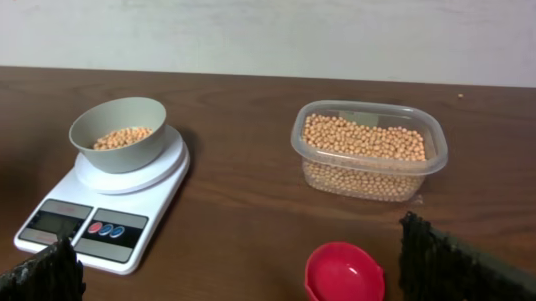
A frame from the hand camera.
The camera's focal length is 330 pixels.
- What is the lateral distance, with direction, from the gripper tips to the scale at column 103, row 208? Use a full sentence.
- The sideways correction needed to align the end effector with the scale at column 103, row 208 is 14.7 centimetres to the left.
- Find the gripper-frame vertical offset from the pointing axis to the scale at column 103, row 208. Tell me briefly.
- Shift 15.1 centimetres down.
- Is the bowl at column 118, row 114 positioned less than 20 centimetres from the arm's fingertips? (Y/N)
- N
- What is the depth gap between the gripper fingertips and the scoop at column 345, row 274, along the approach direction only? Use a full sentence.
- The scoop at column 345, row 274 lies ahead of the gripper tips, along the gripper axis, by 14.7 centimetres.
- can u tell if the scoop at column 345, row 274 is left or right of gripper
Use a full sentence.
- Horizontally, the scoop at column 345, row 274 is offset from the gripper to the right.
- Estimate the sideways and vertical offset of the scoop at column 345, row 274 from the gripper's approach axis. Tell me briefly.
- Move 10.4 centimetres to the right and 16.0 centimetres down.
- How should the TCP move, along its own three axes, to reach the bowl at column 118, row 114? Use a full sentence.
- Move 15.7 centimetres to the left, 7.9 centimetres down and 35.3 centimetres forward.
